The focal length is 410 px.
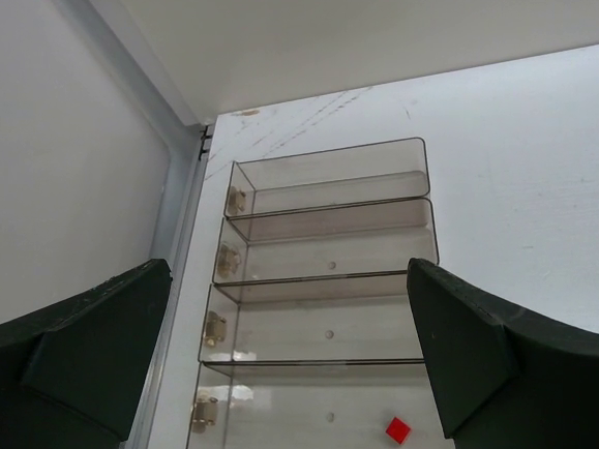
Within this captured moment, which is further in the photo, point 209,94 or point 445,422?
point 209,94

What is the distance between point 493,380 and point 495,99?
50.6cm

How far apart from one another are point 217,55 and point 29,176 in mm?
284

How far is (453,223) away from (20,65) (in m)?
0.505

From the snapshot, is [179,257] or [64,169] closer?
[64,169]

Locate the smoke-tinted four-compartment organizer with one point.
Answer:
[324,280]

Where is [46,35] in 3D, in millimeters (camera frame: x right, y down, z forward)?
(-304, -226, 480)

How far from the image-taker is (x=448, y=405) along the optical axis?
110 millimetres

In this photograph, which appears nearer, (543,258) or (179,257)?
(543,258)

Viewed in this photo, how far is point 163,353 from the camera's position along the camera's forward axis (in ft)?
1.554

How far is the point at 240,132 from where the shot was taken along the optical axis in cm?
61.4

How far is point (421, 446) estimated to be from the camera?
34.9 centimetres

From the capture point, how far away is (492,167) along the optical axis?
1.512 ft

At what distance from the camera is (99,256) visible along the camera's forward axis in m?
0.520

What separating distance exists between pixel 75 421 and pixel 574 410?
9.8 centimetres

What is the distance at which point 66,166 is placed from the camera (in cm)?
48.6

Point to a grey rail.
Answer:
(175, 229)

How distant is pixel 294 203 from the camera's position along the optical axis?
0.519 m

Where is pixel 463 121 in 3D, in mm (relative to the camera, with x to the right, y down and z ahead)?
(206, -129, 503)
